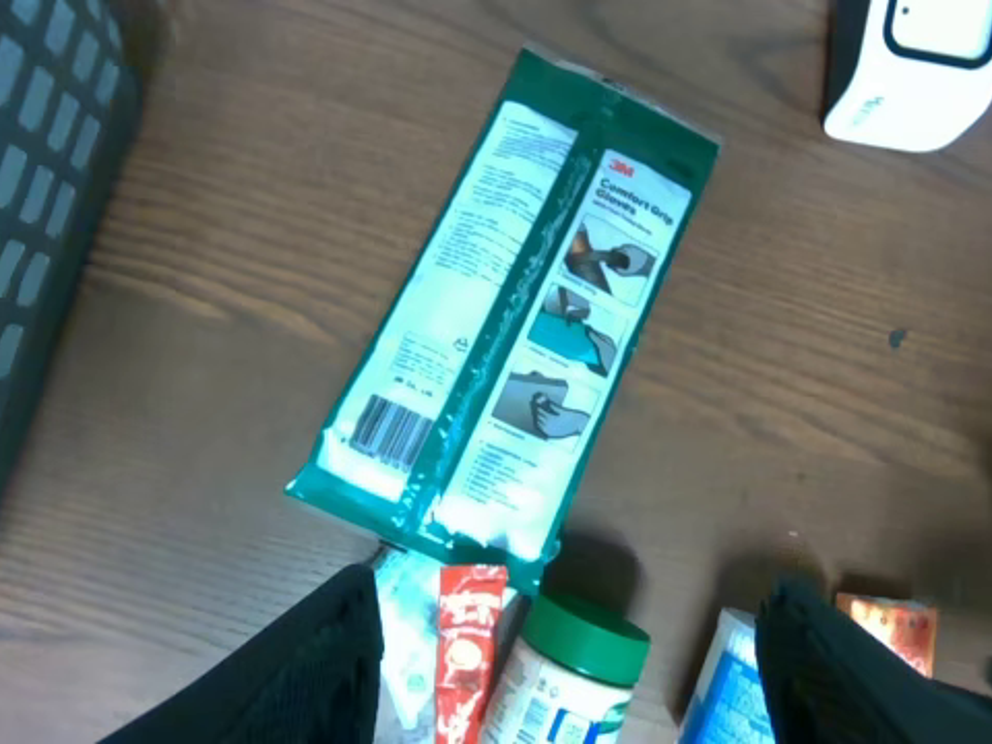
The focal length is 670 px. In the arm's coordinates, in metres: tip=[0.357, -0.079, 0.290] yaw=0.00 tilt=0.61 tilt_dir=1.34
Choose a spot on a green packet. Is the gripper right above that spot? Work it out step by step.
Green packet: at (445, 463)
Where the gripper would land: (494, 502)
Error right in the image ≈ -0.026 m
Error up in the image ≈ 0.020 m
Image right, in the arm's axes = (cos(yaw), sin(yaw)) = (cos(0.00), sin(0.00)) = (1.000, 0.000)
Image up, in the arm's axes = (-sin(yaw), cos(yaw)) = (0.000, 1.000)
Move = error right × image right + error up × image up = -0.026 × (1.000, 0.000) + 0.020 × (0.000, 1.000) = (-0.026, 0.020) m
Target = tip + move = (0.357, -0.079) + (-0.026, 0.020) = (0.331, -0.059) m
Distance to move = √((-0.026)² + 0.020²) = 0.033 m
Lined up (within 0.02 m)? 0.033 ≥ 0.02, so no
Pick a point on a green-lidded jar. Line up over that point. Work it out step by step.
Green-lidded jar: at (575, 664)
Where the gripper would land: (494, 502)
Error right in the image ≈ 0.039 m
Error up in the image ≈ -0.074 m
Image right, in the arm's axes = (cos(yaw), sin(yaw)) = (cos(0.00), sin(0.00)) = (1.000, 0.000)
Image up, in the arm's axes = (-sin(yaw), cos(yaw)) = (0.000, 1.000)
Move = error right × image right + error up × image up = 0.039 × (1.000, 0.000) + (-0.074) × (0.000, 1.000) = (0.039, -0.074) m
Target = tip + move = (0.357, -0.079) + (0.039, -0.074) = (0.396, -0.153) m
Distance to move = √(0.039² + (-0.074)²) = 0.084 m
Already lined up (within 0.02 m)? 0.084 ≥ 0.02, so no
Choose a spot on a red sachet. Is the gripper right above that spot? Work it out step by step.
Red sachet: at (474, 585)
Where the gripper would land: (494, 502)
Error right in the image ≈ -0.010 m
Error up in the image ≈ -0.040 m
Image right, in the arm's axes = (cos(yaw), sin(yaw)) = (cos(0.00), sin(0.00)) = (1.000, 0.000)
Image up, in the arm's axes = (-sin(yaw), cos(yaw)) = (0.000, 1.000)
Move = error right × image right + error up × image up = -0.010 × (1.000, 0.000) + (-0.040) × (0.000, 1.000) = (-0.010, -0.040) m
Target = tip + move = (0.357, -0.079) + (-0.010, -0.040) = (0.347, -0.119) m
Distance to move = √((-0.010)² + (-0.040)²) = 0.041 m
Lined up (within 0.02 m)? 0.041 ≥ 0.02, so no
